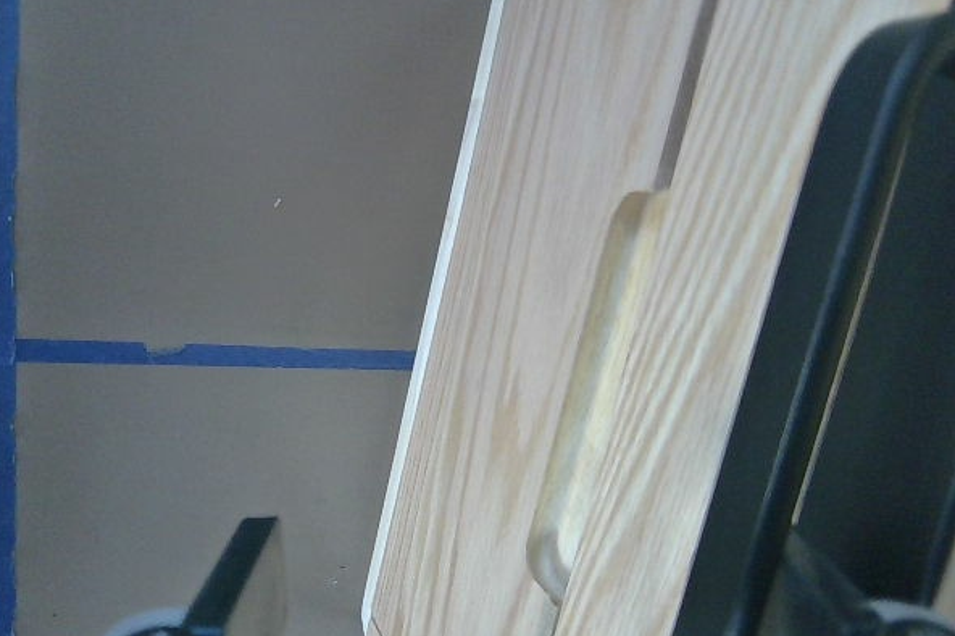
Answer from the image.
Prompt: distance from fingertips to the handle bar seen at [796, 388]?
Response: Looks like 6.7 cm.

